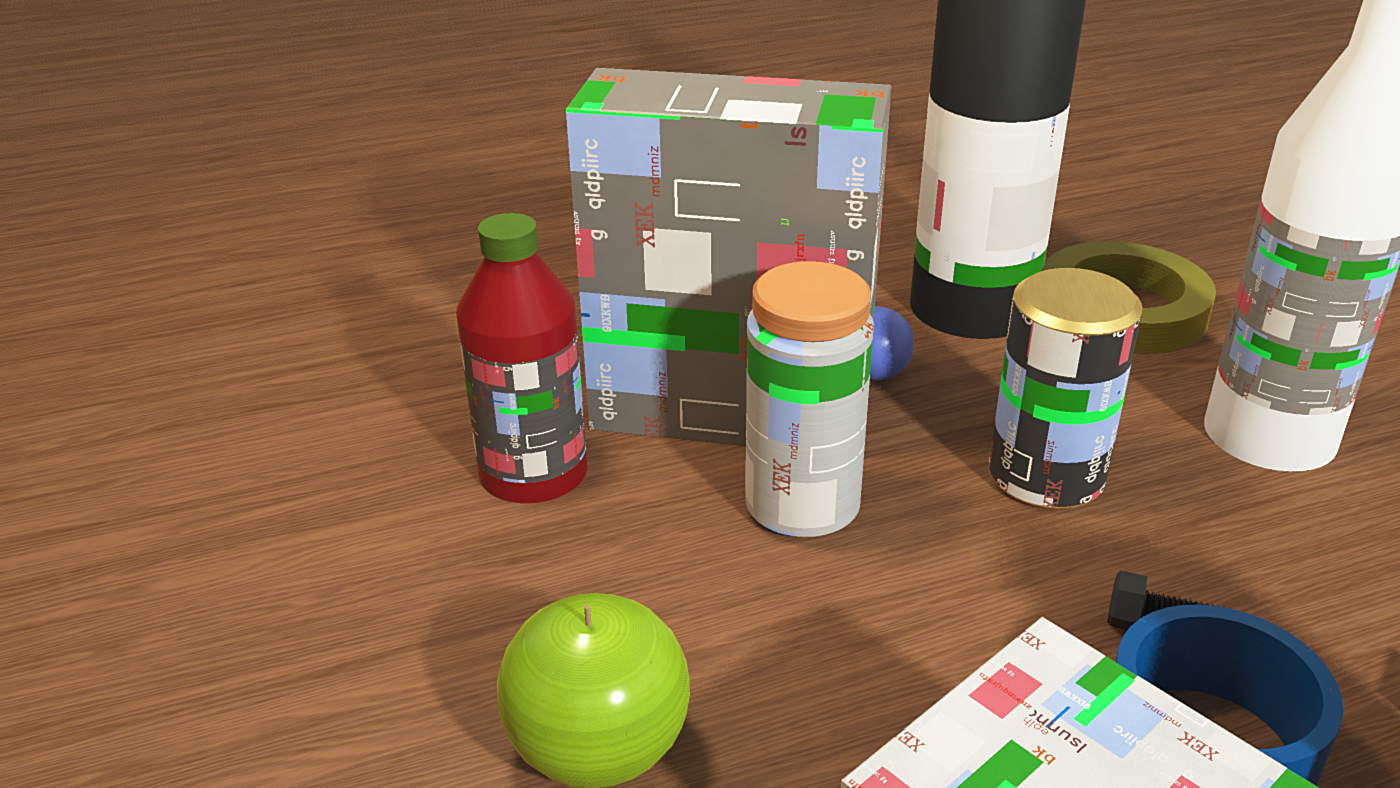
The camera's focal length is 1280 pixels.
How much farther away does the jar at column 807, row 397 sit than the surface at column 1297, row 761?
5.1 in.

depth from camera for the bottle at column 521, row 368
26.7 in.

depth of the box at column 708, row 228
27.3 in.

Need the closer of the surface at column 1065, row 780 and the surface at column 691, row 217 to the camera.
The surface at column 1065, row 780.

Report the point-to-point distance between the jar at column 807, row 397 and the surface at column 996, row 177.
9.8 in.

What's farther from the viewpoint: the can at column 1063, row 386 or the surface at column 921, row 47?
The surface at column 921, row 47.

